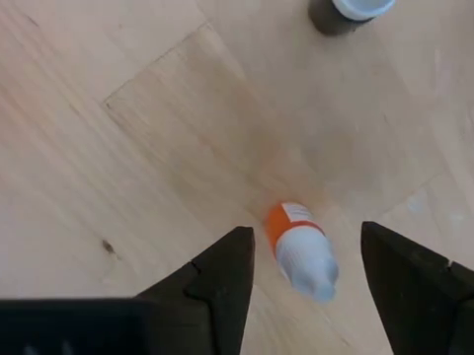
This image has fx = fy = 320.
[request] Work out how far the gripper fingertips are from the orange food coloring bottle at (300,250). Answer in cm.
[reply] 1.6 centimeters
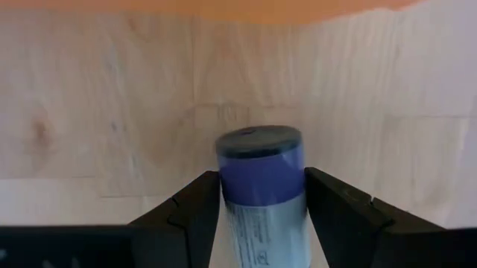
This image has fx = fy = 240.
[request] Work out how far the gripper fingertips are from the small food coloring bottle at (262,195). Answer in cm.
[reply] 2.4 centimeters
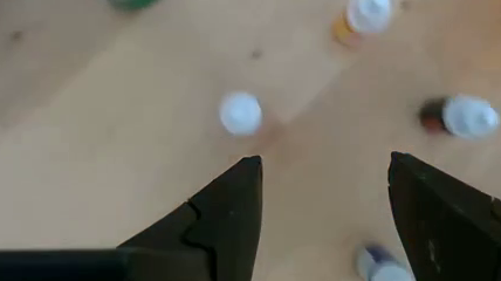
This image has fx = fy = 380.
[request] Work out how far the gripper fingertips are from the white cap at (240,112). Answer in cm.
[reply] 8.1 centimeters
